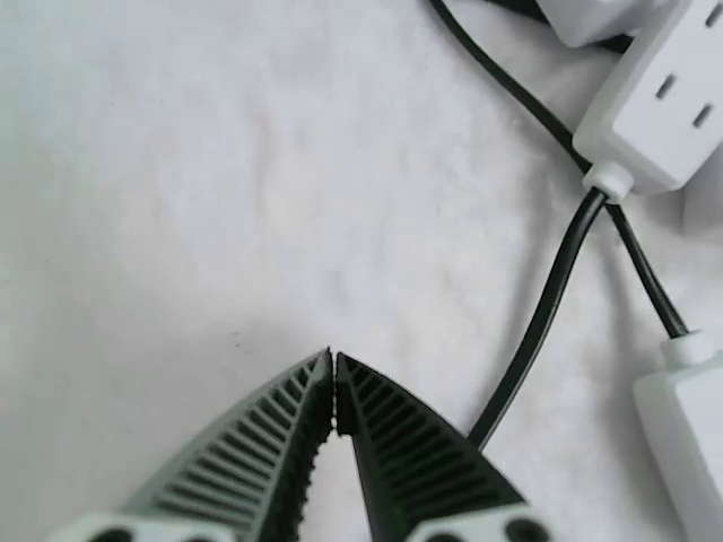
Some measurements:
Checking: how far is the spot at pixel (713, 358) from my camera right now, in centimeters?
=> 12.3 cm
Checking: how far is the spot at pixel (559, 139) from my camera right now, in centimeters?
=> 13.6 cm
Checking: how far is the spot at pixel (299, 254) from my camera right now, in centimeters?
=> 13.2 cm
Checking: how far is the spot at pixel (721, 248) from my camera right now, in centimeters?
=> 13.2 cm
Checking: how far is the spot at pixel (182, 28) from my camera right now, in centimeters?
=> 13.9 cm
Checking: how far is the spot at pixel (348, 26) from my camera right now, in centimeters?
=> 13.8 cm
